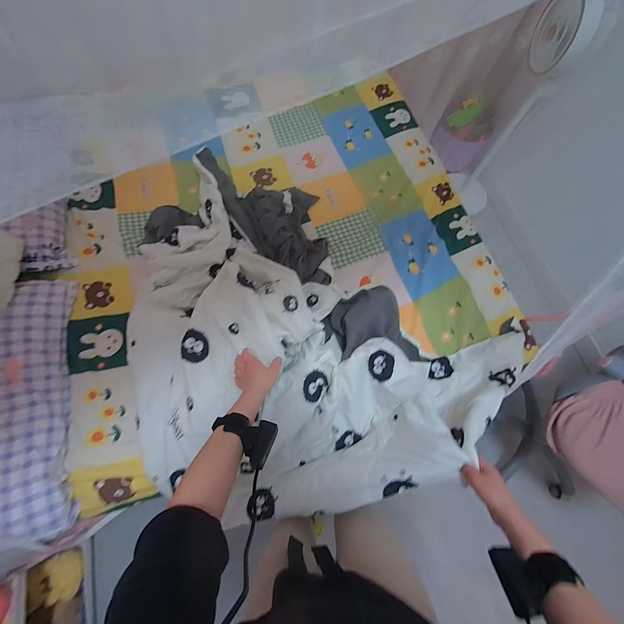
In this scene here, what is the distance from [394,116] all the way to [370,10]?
36.9 centimetres

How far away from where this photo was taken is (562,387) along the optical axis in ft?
3.20

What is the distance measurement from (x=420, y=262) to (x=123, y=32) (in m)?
1.51

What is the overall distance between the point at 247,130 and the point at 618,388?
1.61 m

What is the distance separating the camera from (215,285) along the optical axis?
2.540ft

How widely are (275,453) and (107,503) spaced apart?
0.44 metres

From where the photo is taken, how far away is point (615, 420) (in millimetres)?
907

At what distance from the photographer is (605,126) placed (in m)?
1.06

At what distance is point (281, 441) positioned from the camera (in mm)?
752

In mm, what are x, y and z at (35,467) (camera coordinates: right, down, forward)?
(-639, 359, 646)

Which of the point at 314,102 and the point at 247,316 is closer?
the point at 247,316

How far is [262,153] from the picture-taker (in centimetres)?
112.9

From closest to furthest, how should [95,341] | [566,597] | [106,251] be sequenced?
1. [566,597]
2. [95,341]
3. [106,251]

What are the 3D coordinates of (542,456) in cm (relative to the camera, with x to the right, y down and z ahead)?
(109.8, 69.1, 133.6)

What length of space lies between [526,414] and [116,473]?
1671mm

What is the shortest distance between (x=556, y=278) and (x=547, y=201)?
0.42 m

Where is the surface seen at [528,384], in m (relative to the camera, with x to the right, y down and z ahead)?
(1.088, 0.365, 1.404)

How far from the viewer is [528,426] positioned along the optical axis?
133.0cm

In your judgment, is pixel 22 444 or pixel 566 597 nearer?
pixel 566 597

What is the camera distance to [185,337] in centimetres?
74.7

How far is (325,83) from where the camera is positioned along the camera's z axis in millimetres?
1219

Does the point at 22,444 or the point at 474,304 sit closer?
the point at 22,444

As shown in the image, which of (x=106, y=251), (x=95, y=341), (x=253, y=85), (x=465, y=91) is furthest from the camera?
(x=465, y=91)
